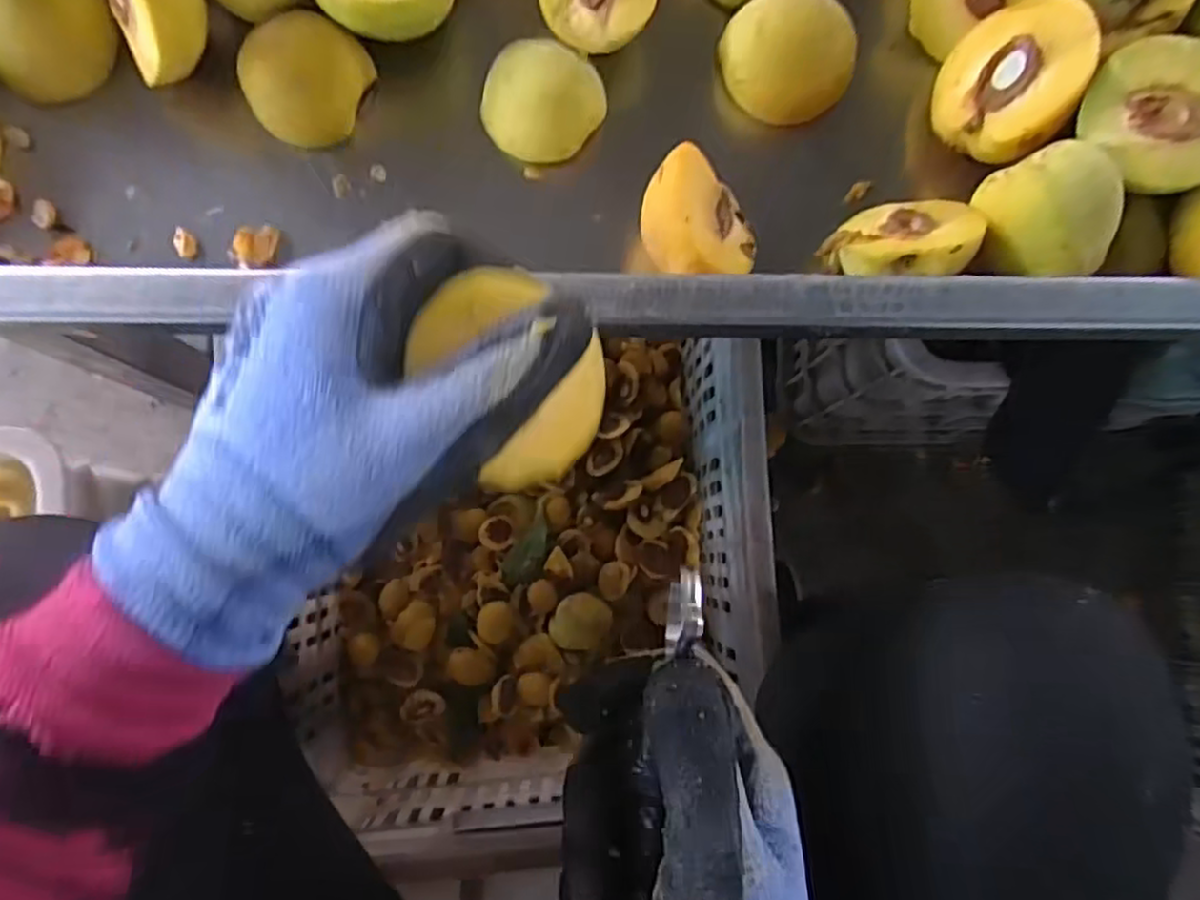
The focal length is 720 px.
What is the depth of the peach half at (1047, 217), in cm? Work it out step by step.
Edge pixels: (969, 203), (1124, 203)
Physical span: about 6.6 cm
Apparent span = 1124 - 969 = 155 px
Distance from the camera = focal length * physical span / apparent span = 720 * 6.6 / 155 = 30.7 cm
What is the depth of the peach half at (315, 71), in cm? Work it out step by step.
Edge pixels: (237, 77), (377, 77)
Physical span: about 6.3 cm
Apparent span = 377 - 237 = 140 px
Distance from the camera = focal length * physical span / apparent span = 720 * 6.3 / 140 = 32.4 cm
